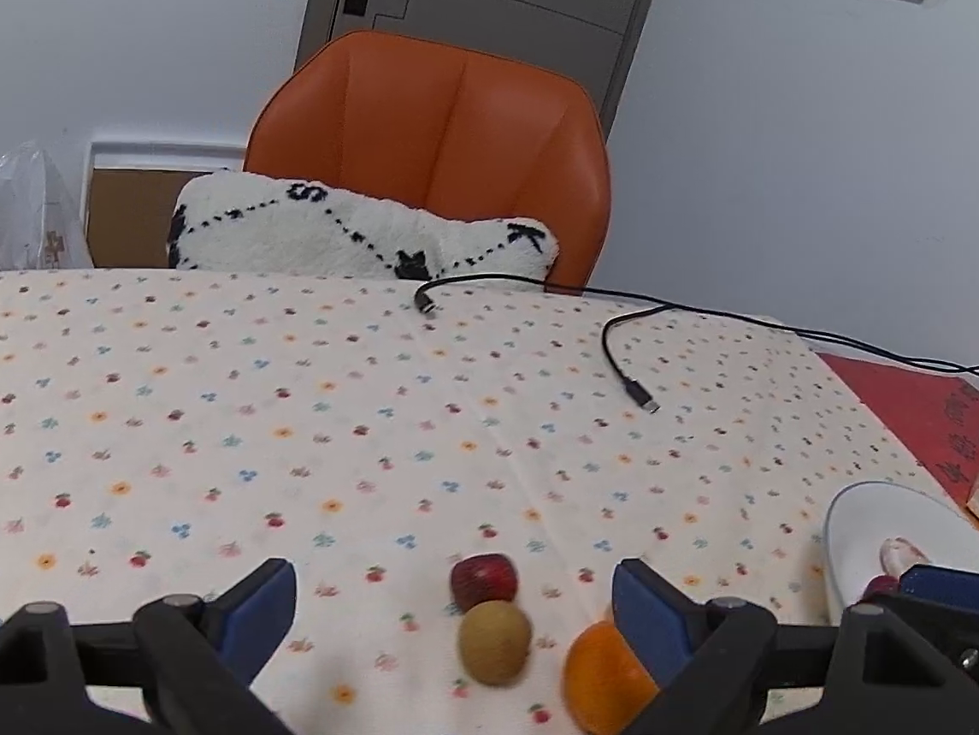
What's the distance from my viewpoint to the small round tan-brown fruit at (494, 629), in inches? That's 8 inches.
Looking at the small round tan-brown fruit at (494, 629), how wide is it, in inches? I'd put it at 1 inch.
